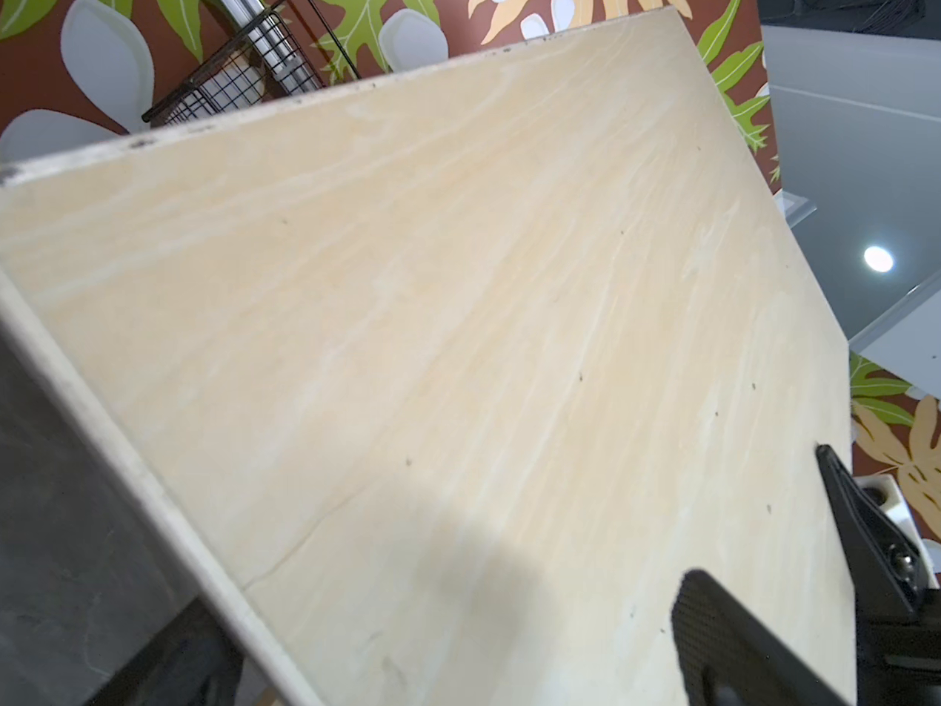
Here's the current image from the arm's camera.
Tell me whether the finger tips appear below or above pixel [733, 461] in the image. below
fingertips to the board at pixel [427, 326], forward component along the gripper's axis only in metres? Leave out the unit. 0.040
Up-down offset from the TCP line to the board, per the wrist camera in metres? 0.035 up
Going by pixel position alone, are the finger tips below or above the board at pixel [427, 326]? below
